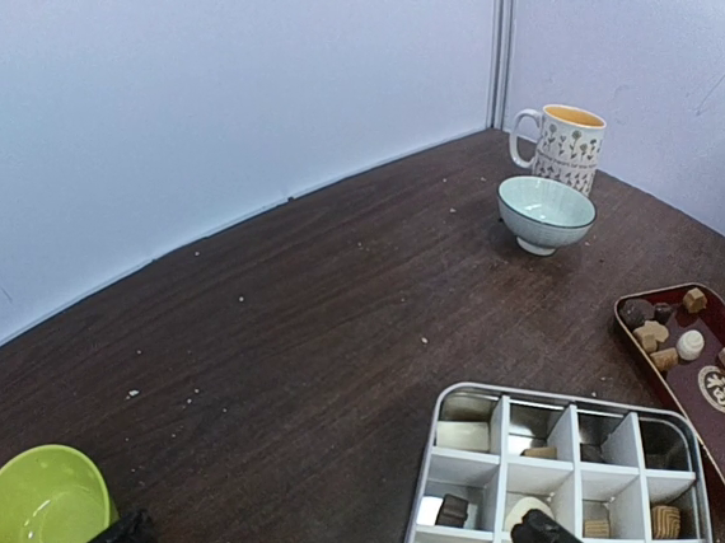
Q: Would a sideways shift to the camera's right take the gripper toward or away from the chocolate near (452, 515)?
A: toward
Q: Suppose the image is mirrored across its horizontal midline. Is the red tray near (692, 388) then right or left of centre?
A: right
